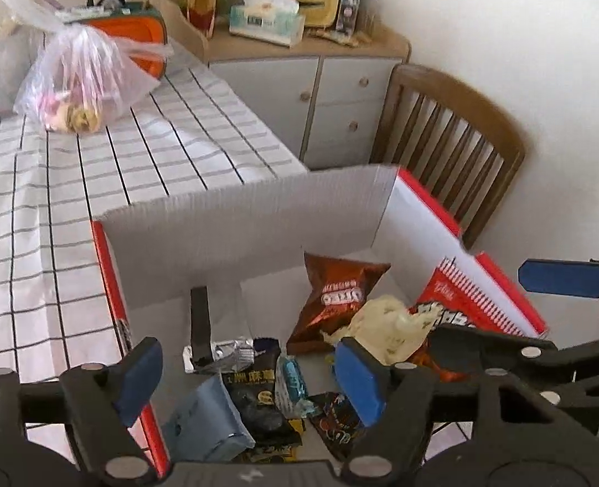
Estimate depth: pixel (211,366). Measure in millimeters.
256 millimeters.
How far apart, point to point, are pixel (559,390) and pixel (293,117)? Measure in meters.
0.963 meters.
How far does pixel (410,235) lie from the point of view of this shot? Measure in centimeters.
39.2 centimeters.
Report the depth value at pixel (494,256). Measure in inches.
39.8 inches.
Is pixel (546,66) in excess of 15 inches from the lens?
Yes.
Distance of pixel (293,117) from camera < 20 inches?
No.
